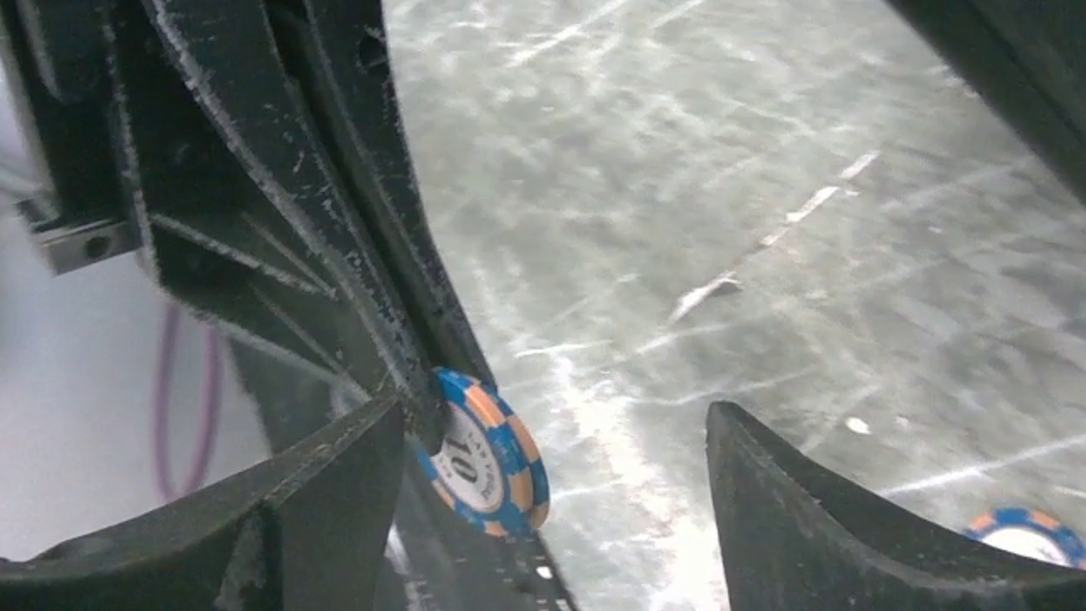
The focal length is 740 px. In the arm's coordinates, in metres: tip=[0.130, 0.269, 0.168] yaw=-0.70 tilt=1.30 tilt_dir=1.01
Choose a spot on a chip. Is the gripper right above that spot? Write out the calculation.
Chip: at (484, 470)
Spot straight below the gripper: (765, 516)
Gap right in the picture ≈ -0.019 m
Gap up in the picture ≈ -0.009 m, ignoring height (the point only appears above the landing spot because of the viewpoint)
Picture right, in the arm's axes = (cos(yaw), sin(yaw)) = (cos(-0.70), sin(-0.70)) = (0.765, -0.644)
Picture up, in the arm's axes = (-sin(yaw), cos(yaw)) = (0.644, 0.765)
Move = gap right * picture right + gap up * picture up = -0.019 * (0.765, -0.644) + (-0.009) * (0.644, 0.765) = (-0.020, 0.005) m
New position = tip + move = (0.130, 0.269) + (-0.020, 0.005) = (0.110, 0.274) m
Distance to move = sqrt((-0.020)^2 + 0.005^2) = 0.021 m
Lined up (within 0.02 m)? 0.021 >= 0.02, so no
